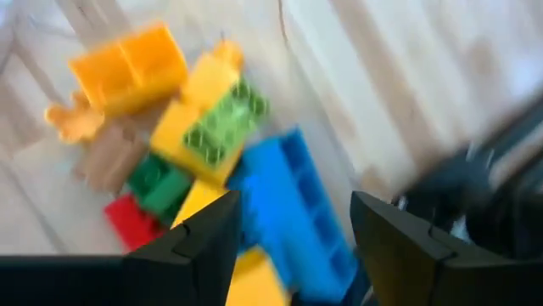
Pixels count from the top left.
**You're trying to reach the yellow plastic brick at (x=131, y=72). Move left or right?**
Left

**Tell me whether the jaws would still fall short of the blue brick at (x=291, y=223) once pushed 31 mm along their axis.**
Yes

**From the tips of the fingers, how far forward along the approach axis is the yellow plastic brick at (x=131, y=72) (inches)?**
3.5 in

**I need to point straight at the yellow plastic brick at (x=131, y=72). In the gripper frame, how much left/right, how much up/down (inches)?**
Left: 4.0 in; up: 1.7 in

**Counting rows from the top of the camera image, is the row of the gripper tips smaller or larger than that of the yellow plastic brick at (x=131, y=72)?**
Larger

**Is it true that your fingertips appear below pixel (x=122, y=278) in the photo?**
No

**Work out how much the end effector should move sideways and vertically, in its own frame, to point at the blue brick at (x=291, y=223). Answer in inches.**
Right: 0.2 in; down: 2.5 in

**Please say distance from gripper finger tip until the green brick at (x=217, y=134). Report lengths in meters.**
0.101 m

